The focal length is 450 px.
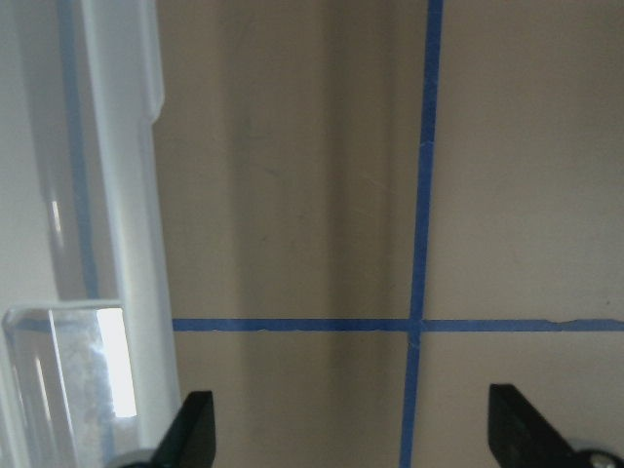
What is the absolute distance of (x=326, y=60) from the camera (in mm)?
299

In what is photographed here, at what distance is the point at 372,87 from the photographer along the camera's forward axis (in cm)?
30.4

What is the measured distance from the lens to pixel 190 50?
293 mm

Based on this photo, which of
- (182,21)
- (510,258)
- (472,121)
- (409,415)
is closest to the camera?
(182,21)

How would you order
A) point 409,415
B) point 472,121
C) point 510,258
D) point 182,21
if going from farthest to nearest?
point 409,415, point 510,258, point 472,121, point 182,21

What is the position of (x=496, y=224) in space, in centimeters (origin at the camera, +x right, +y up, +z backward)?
(13.3, 0.7, -33.0)

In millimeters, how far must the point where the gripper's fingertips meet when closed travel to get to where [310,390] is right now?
205

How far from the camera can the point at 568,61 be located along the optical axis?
30.6 cm

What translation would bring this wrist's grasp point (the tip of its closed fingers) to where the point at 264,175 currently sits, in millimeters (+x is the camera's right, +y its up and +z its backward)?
(-46, 99, -154)

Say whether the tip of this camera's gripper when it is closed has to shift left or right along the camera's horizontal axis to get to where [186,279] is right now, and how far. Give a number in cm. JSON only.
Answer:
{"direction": "left", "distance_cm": 10.4}

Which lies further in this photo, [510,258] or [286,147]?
[510,258]

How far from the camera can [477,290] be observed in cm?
34.1

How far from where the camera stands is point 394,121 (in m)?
0.310

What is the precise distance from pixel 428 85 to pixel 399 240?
0.108m

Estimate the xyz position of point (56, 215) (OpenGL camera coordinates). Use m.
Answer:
(-0.178, 0.013, -0.313)

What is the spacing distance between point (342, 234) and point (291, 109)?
0.094m

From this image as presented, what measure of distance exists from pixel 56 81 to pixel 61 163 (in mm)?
53

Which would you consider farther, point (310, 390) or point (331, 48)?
point (310, 390)

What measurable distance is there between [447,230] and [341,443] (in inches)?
7.49

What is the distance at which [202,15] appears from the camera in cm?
28.9

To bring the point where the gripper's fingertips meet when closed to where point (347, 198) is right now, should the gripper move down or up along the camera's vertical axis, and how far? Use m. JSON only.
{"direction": "up", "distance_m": 0.083}

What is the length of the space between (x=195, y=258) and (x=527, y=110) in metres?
0.254

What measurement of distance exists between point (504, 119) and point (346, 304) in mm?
172

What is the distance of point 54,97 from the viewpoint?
0.295 meters

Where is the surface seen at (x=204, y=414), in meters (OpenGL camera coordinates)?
(-0.032, -0.053, -0.133)

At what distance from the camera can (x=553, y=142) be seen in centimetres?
31.8

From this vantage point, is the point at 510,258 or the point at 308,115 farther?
the point at 510,258
